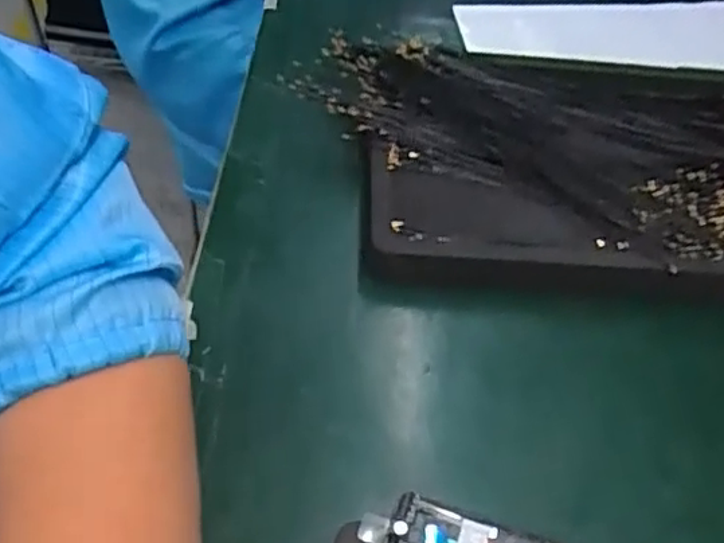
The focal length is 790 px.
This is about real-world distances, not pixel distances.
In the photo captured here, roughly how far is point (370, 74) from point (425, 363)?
6.62 inches

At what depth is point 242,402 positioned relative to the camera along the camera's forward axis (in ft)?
1.112

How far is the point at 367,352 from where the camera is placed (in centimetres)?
35.7

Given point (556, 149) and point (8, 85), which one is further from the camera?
point (556, 149)

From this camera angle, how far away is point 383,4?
0.808m

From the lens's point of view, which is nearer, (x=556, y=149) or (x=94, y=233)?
(x=94, y=233)

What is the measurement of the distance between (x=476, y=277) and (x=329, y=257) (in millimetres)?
70

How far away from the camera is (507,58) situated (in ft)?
1.538

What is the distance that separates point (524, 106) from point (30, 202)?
11.07 inches

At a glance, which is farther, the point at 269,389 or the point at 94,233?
the point at 269,389

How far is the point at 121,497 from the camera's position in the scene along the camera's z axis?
0.731 ft

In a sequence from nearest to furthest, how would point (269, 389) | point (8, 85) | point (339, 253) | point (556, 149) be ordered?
point (8, 85)
point (269, 389)
point (339, 253)
point (556, 149)

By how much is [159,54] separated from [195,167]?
19.3 cm

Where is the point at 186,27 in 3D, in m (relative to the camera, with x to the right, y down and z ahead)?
(-0.178, -0.245, 0.813)

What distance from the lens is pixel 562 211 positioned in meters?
0.402

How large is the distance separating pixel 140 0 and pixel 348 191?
0.516m

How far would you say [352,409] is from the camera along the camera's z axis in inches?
13.41

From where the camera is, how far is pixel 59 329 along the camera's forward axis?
0.763 ft

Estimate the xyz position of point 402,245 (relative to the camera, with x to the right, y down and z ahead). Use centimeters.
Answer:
(1.9, -1.2, 37.8)

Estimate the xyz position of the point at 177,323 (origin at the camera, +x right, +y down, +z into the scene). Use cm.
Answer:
(-6.3, 1.8, 26.9)

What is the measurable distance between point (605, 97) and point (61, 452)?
35.0cm

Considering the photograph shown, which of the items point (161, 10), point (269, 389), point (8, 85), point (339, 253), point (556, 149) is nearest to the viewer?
point (8, 85)

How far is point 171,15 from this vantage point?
0.815m
